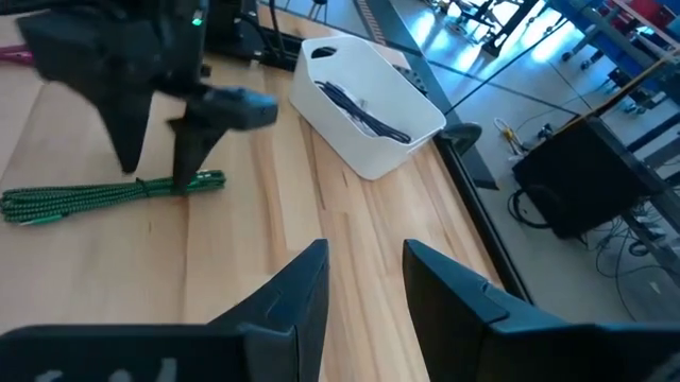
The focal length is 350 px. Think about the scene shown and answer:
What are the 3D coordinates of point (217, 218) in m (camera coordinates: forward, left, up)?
(0.331, 0.117, -0.024)

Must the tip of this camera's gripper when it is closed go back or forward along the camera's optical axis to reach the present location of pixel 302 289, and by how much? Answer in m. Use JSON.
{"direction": "back", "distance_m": 0.039}

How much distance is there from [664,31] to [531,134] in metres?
1.94

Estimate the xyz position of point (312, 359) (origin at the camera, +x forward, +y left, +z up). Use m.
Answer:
(0.075, 0.005, -0.036)

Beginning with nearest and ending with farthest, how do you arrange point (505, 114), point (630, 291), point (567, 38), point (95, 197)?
point (95, 197)
point (630, 291)
point (505, 114)
point (567, 38)

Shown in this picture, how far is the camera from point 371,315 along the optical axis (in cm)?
34.2

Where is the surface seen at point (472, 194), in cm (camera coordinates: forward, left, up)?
(51.9, -20.4, -0.2)

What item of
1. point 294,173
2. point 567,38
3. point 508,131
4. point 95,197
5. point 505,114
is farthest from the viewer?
point 567,38

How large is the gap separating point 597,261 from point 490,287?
279.9cm

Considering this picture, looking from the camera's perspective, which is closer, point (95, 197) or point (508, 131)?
point (95, 197)

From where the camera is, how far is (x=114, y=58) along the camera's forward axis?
199 millimetres

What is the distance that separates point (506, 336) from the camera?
0.05m

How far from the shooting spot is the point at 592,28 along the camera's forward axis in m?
4.14

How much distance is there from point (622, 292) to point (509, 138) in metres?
1.34

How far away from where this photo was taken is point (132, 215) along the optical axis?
297 millimetres

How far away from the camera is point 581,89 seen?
4.21 m

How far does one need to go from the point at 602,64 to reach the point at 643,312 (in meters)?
3.57

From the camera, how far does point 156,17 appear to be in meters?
0.22

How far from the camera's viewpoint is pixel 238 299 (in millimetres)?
295

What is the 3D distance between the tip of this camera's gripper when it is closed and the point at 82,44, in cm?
19.6

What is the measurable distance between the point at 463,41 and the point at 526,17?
3.337ft

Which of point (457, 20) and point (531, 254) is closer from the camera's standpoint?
point (531, 254)

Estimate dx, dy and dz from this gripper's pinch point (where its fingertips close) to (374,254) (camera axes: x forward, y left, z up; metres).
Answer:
(0.282, -0.031, -0.051)

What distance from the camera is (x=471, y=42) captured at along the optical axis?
3907 mm

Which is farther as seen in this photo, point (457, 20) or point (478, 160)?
point (457, 20)

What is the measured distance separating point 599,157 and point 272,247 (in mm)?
2322

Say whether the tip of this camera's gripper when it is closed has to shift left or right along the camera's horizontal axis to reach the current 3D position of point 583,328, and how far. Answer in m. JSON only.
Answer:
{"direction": "right", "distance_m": 0.018}
